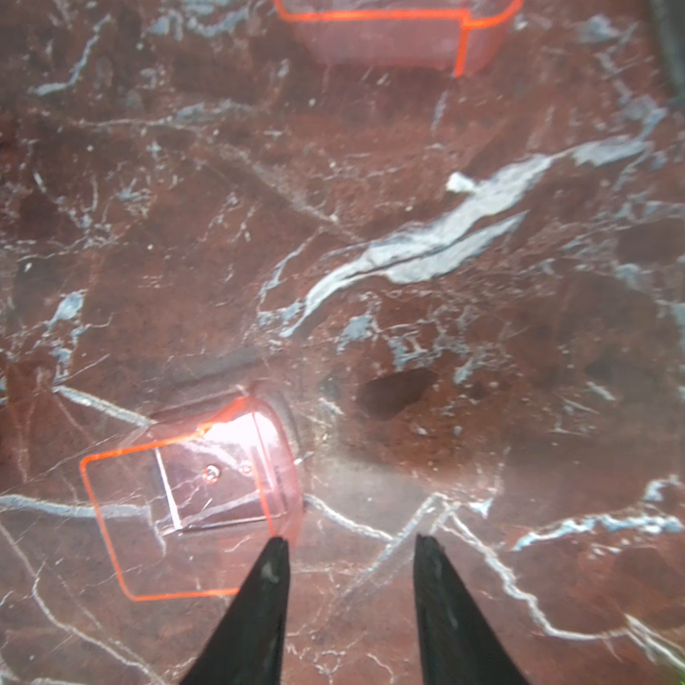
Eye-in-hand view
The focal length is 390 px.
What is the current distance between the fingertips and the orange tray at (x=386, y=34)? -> 142 mm in a straight line.
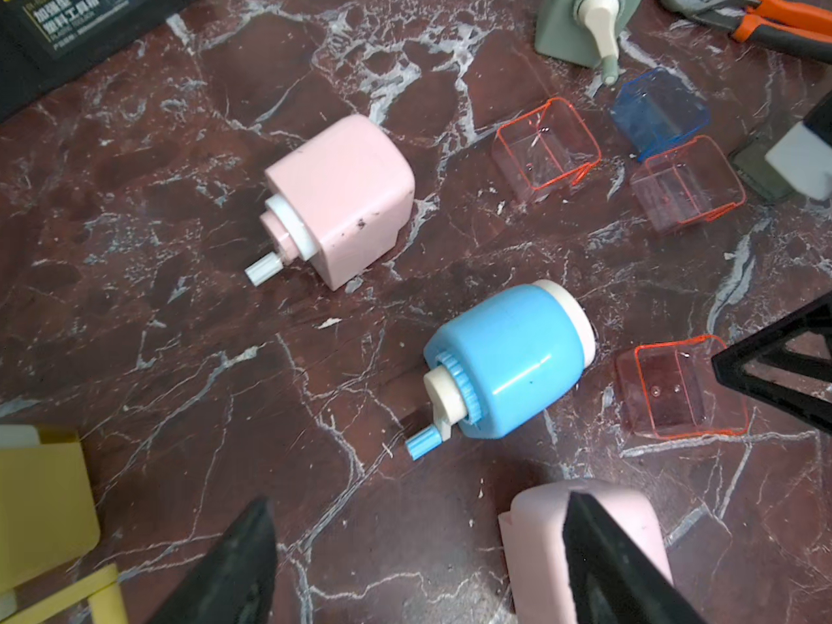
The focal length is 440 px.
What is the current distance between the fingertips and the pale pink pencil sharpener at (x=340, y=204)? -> 150 mm in a straight line.
